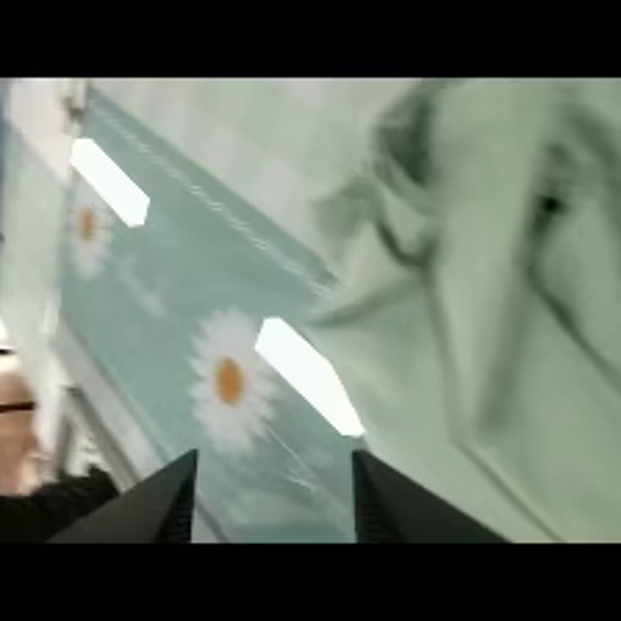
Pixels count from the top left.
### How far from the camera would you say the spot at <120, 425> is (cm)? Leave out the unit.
71.5

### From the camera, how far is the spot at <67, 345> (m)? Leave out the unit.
0.826

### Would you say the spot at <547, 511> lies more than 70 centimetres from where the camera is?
no

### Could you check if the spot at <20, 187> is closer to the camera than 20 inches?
no

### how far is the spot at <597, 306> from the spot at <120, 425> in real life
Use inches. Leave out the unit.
21.5

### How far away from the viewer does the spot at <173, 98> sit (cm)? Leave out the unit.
55.4

